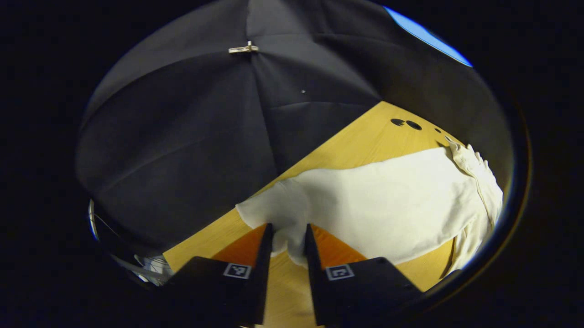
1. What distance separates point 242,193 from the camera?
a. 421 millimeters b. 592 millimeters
b
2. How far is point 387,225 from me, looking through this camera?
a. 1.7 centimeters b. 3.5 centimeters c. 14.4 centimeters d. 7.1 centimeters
c
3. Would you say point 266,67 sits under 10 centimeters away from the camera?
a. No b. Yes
a
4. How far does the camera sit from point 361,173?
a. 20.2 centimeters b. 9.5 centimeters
a
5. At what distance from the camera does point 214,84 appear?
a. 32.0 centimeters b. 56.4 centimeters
a
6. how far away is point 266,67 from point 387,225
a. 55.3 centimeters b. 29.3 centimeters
a
